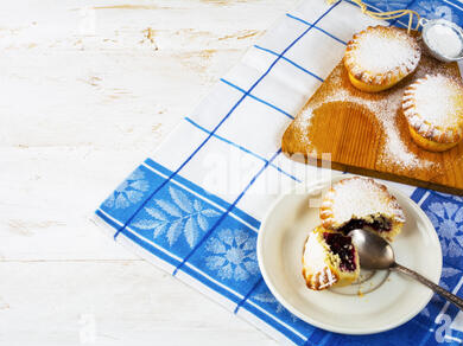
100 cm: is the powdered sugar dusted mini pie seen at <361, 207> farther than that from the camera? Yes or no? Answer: no
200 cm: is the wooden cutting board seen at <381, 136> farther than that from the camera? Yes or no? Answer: no
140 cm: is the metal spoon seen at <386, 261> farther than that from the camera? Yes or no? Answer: no
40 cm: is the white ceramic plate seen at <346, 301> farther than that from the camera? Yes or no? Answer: yes
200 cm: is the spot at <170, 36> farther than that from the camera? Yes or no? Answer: no
